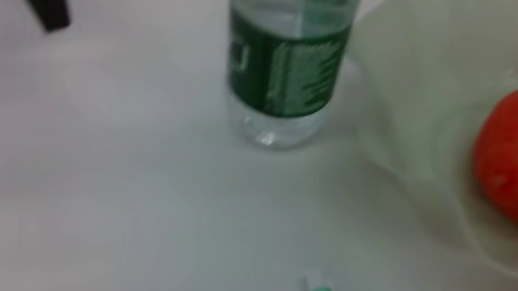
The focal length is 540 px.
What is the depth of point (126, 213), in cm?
26.7
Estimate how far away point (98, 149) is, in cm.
28.6
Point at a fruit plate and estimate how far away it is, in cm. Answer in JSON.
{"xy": [441, 51], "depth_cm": 34.4}
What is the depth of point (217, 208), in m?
0.277
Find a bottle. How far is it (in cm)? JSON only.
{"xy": [289, 29], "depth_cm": 23.4}
